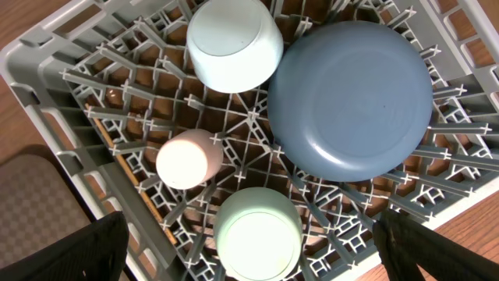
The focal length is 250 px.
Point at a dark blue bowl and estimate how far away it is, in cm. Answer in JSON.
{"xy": [351, 92], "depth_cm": 27.3}
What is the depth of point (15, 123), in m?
0.39
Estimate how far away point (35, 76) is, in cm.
31.8
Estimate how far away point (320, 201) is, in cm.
37.0
